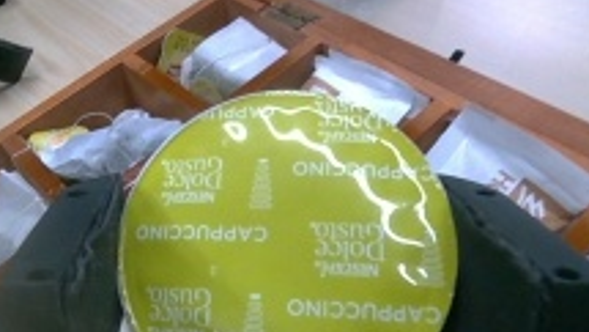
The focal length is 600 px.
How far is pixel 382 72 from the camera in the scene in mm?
242

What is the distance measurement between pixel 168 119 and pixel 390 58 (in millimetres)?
97

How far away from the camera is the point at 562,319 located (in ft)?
0.235

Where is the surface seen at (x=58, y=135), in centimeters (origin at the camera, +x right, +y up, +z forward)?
(-10.2, 1.3, 24.7)

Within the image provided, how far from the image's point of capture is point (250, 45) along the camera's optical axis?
0.898 feet

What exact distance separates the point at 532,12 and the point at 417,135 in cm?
15.2

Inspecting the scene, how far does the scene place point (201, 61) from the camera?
268 mm

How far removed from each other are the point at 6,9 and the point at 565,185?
368 mm

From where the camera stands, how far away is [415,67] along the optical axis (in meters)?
0.248

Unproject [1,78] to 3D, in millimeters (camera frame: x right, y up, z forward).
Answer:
(-169, 51, 328)

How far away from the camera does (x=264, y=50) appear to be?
10.74 inches

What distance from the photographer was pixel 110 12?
381mm

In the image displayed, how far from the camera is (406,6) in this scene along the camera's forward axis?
32.7 cm

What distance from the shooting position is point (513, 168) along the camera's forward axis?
21.2cm

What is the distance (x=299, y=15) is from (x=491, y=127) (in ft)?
0.353

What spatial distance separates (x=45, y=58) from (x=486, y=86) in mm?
259

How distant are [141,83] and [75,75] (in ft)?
0.341

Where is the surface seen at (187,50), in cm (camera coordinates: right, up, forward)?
(-5.2, 5.6, 28.7)
